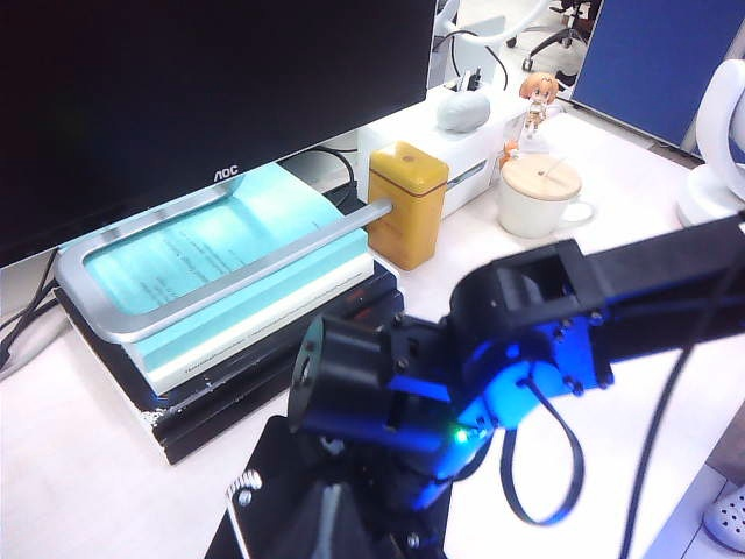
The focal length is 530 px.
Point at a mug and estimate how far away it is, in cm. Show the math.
Position in the image: (539, 186)
Opposite edges: (499, 207), (579, 180)
Apparent span = √((579 - 499)² + (207 - 180)²) = 84 px
Physical span ≈ 10.7 cm
Distance = focal length × physical span / apparent span = 530 × 10.7 / 84 = 67.5 cm
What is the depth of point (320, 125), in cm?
50.8
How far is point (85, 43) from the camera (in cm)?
33.4
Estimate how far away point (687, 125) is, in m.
2.115
